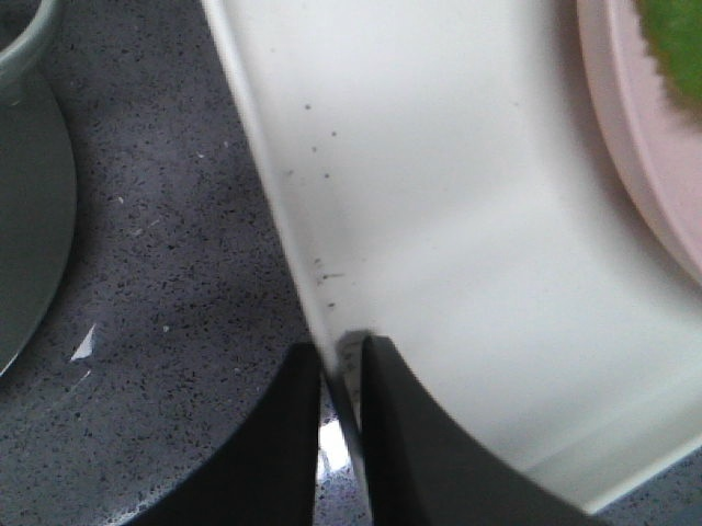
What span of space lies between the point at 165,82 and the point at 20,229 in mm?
111

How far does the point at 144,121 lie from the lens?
30.3 cm

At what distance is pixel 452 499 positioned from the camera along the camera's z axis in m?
0.063

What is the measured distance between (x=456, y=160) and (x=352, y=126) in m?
0.028

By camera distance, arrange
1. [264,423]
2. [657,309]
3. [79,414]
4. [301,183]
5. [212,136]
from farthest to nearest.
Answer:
1. [212,136]
2. [79,414]
3. [657,309]
4. [301,183]
5. [264,423]

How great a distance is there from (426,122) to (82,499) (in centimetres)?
24.5

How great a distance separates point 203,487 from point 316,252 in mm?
70

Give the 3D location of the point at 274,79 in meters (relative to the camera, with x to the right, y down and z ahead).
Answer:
(-0.015, -0.037, 0.125)

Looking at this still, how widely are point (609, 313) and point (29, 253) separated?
249 mm

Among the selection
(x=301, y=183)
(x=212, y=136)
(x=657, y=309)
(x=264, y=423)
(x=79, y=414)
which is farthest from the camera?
(x=212, y=136)

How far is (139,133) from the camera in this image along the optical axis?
302 millimetres

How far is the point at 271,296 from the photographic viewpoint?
0.957 feet

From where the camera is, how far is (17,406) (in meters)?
0.264

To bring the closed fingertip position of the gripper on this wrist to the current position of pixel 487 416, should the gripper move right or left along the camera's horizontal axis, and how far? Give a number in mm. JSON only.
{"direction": "right", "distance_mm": 38}

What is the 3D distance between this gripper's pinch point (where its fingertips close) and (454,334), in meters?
0.034

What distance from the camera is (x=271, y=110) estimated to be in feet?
0.413

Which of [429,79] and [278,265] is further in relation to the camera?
[278,265]

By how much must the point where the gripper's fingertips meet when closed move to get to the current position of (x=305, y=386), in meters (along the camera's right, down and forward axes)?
(-0.006, -0.005, -0.028)

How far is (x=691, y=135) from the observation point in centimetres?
14.6

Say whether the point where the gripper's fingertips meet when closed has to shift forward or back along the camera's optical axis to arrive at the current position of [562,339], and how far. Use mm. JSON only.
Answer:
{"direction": "forward", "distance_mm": 23}

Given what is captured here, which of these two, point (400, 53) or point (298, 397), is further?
point (400, 53)

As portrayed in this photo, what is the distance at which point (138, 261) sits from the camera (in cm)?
28.7

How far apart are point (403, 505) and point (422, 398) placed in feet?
0.065

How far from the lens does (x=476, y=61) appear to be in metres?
0.138

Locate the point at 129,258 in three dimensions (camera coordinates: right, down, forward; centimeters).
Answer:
(-11.0, 1.0, 28.7)

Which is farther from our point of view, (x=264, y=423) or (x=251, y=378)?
(x=251, y=378)

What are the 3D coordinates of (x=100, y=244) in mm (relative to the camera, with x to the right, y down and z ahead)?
(-126, 3, 286)
